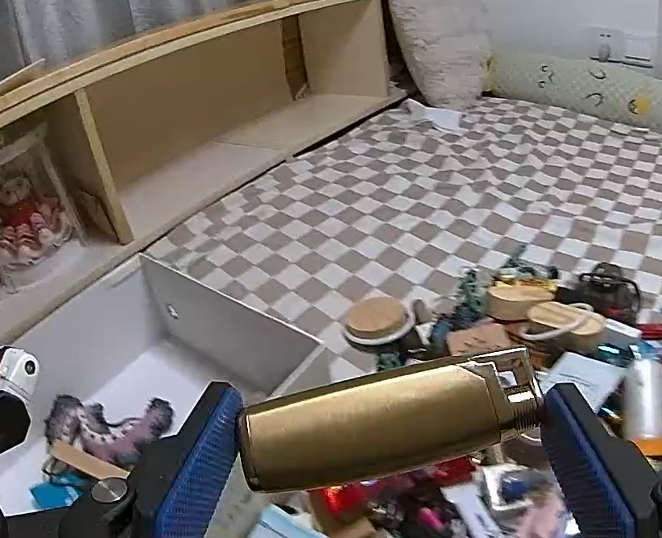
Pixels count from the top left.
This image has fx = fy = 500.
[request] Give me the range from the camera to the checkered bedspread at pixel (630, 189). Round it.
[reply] 72 centimeters.
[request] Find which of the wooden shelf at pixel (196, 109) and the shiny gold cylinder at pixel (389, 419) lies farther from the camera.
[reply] The wooden shelf.
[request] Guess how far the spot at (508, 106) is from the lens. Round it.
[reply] 105 centimeters.
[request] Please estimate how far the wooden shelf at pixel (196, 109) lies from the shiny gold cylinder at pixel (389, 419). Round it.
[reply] 103 centimeters.
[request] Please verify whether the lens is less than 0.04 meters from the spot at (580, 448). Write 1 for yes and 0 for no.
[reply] 0
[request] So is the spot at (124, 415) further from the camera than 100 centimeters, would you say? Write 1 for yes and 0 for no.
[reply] 0
